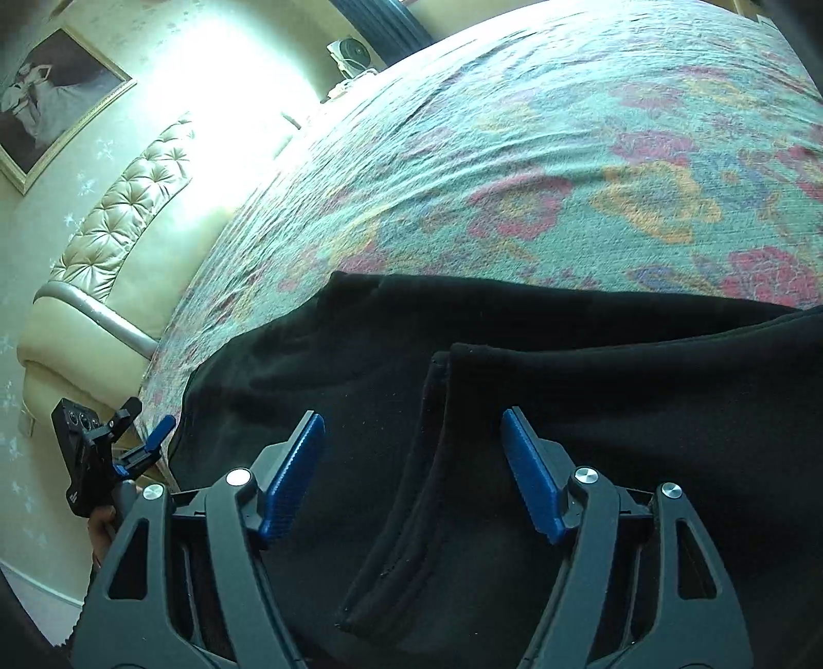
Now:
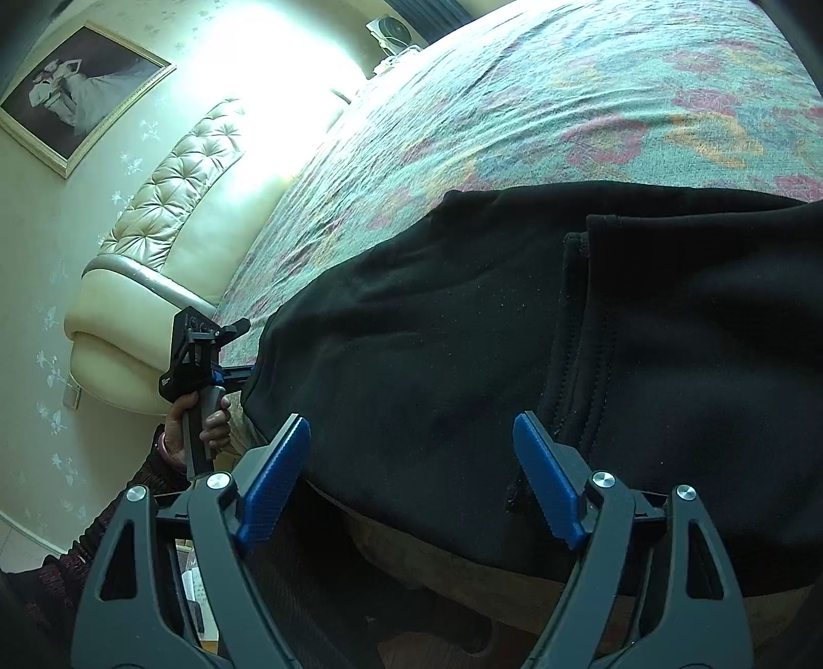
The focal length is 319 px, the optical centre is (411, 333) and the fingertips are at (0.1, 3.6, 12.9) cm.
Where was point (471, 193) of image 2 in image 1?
[354, 276]
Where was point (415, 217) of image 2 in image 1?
[314, 288]
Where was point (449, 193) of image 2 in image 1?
[337, 271]
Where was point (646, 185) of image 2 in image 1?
[539, 285]
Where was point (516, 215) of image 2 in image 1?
[396, 310]
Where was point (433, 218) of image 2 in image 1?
[319, 301]
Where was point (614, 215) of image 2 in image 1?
[483, 345]
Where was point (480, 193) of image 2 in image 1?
[364, 276]
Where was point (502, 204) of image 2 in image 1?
[381, 294]
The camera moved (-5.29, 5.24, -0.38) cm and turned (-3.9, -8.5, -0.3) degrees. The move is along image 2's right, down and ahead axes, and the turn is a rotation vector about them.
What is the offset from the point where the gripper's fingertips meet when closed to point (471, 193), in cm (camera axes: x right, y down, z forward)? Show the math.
Same point in image 1: (354, 276)
Lens distortion: too large to triangulate
Depth ≈ 21.7 cm
Right of the camera ≈ 4.5 cm
Down from the camera ≈ -10.4 cm
From the fingertips = (right, down, depth) - fingertips = (4.5, -10.4, 21.7) - (0.1, 3.6, 12.9) = (4.4, -14.0, 8.8) cm
Between the fingers? no
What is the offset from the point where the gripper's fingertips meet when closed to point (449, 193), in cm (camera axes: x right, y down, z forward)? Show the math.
Same point in image 1: (337, 271)
Lens distortion: too large to triangulate
Depth ≈ 23.6 cm
Right of the camera ≈ 3.1 cm
Down from the camera ≈ -11.2 cm
From the fingertips = (right, down, depth) - fingertips = (3.1, -11.2, 23.6) - (0.1, 3.6, 12.9) = (3.0, -14.8, 10.7) cm
Between the fingers? no
